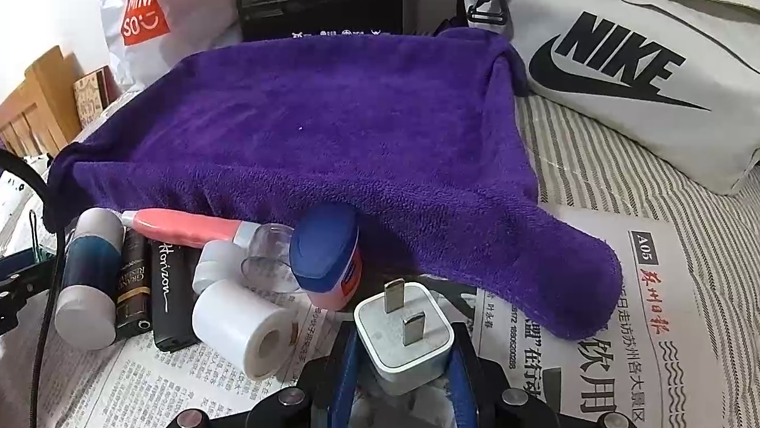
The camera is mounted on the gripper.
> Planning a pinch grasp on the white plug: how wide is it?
roughly 2.7 centimeters
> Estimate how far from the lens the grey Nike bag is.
15.9 centimeters, roughly.
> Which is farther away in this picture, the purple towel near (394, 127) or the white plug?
The purple towel is further away.
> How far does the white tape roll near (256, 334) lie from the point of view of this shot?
The camera is 10.0 centimeters from the white tape roll near (256, 334).
